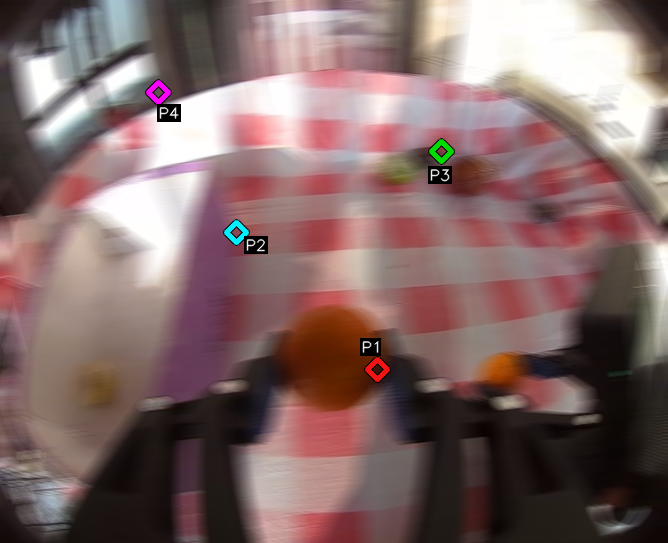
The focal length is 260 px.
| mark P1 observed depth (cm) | 9 |
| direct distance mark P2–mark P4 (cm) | 32 |
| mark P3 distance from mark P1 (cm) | 46 |
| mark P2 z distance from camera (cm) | 32 |
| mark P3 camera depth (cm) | 41 |
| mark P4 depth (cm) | 28 |
